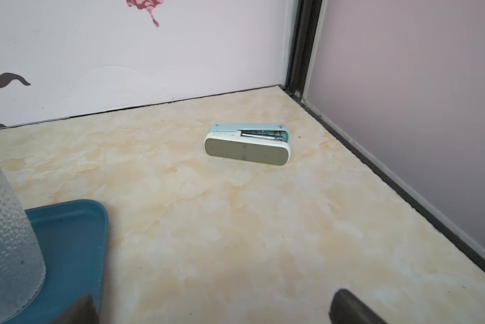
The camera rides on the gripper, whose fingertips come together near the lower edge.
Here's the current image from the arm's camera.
Is the small white stapler at column 248, row 145 inside 0.4 m of the manipulator's finger tips? Format: JSON Answer: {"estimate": true}
